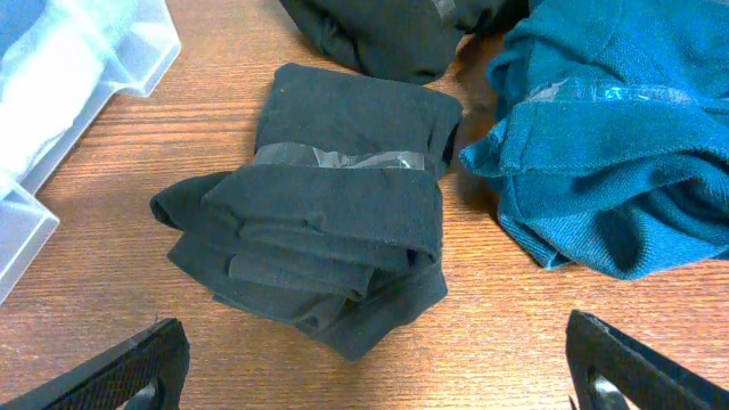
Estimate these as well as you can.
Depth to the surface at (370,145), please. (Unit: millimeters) About 196 mm.
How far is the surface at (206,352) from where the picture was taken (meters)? About 0.178 m.
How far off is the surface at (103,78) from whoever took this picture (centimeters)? About 25.2 cm.
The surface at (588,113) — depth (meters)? About 0.168 m.
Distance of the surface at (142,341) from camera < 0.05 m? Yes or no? No.
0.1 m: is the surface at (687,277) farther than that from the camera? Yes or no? Yes.
